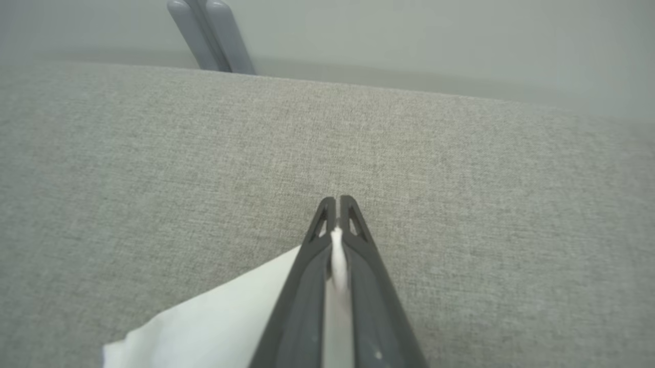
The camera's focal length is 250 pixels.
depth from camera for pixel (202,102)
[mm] 169 mm
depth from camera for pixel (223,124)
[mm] 166 mm
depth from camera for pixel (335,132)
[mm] 162 mm
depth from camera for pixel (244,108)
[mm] 165 mm
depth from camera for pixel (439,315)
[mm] 120 mm
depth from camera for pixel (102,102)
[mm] 171 mm
